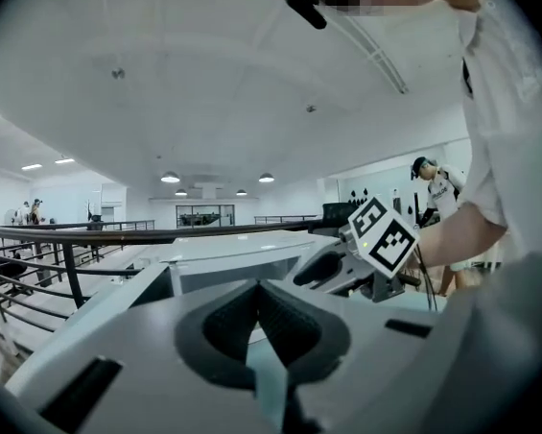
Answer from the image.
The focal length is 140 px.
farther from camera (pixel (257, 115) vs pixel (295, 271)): pixel (257, 115)
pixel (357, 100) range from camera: 2.6 meters
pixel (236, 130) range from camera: 3.5 meters
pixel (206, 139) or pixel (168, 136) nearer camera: pixel (168, 136)
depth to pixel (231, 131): 3.5 meters
